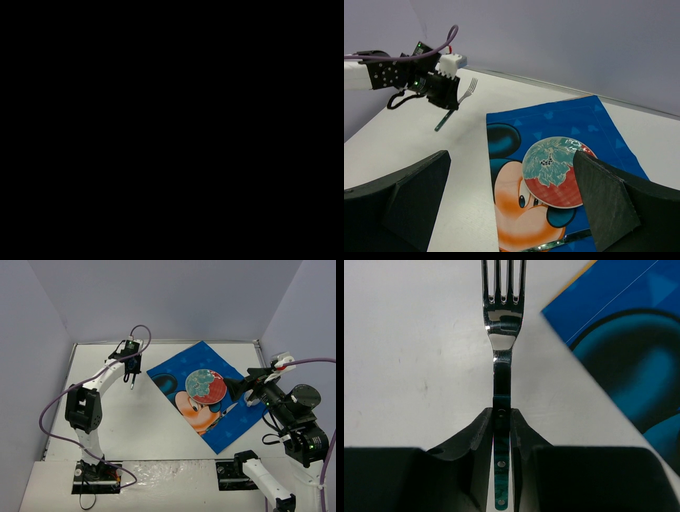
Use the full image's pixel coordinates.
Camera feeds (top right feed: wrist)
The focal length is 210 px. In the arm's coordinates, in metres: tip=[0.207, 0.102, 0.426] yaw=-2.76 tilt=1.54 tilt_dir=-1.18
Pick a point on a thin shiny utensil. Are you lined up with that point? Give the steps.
Thin shiny utensil: at (559, 243)
Where the gripper would land if it went straight down: (531, 250)
Gap right in the picture: about 0.065 m
Gap up in the picture: about 0.013 m
Picture right, in the arm's axes = (cos(yaw), sin(yaw)) = (cos(-2.76), sin(-2.76)) = (-0.928, -0.372)
Picture up, in the arm's axes = (-sin(yaw), cos(yaw)) = (0.372, -0.928)
Move = gap right * picture right + gap up * picture up = 0.065 * (-0.928, -0.372) + 0.013 * (0.372, -0.928) = (-0.055, -0.036) m
Target = tip + move = (0.207, 0.102) + (-0.055, -0.036) = (0.152, 0.066) m
Length of the move = sqrt((-0.055)^2 + (-0.036)^2) = 0.066 m
Lined up (within 0.02 m)? 0.066 >= 0.02, so no
